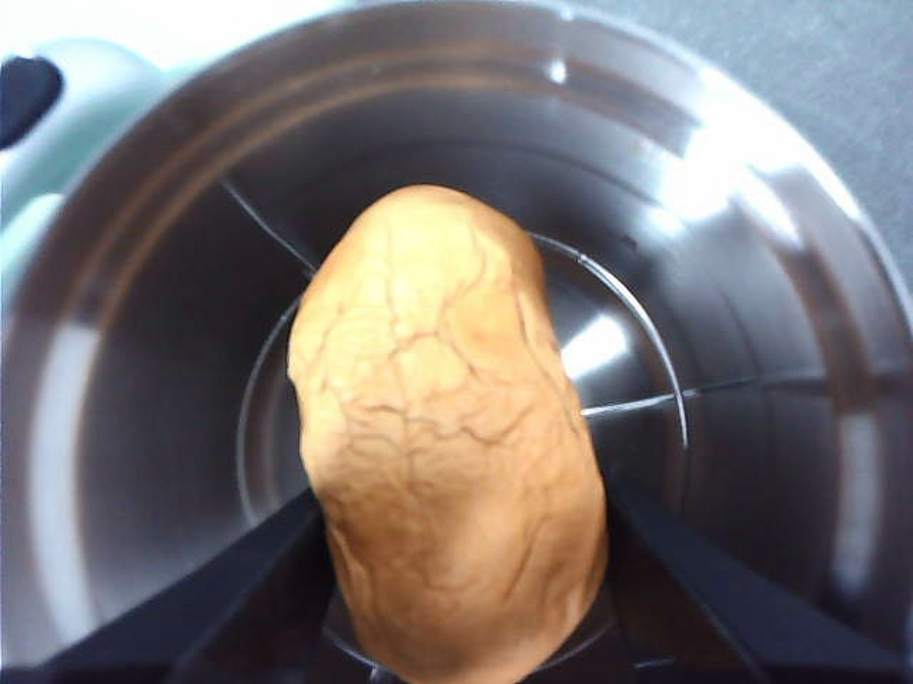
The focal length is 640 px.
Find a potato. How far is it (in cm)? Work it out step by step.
Pixel: (451, 469)
Opposite edges: (310, 476), (578, 401)
Size in pixels = √((578 − 310)² + (476 − 401)²) = 278 px
True size ≈ 4.3 cm
Distance from the camera = focal length × true size / size in pixels = 640 × 4.3 / 278 = 9.9 cm
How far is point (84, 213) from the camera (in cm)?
10.9
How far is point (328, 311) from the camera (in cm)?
10.4
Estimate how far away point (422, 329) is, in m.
0.100
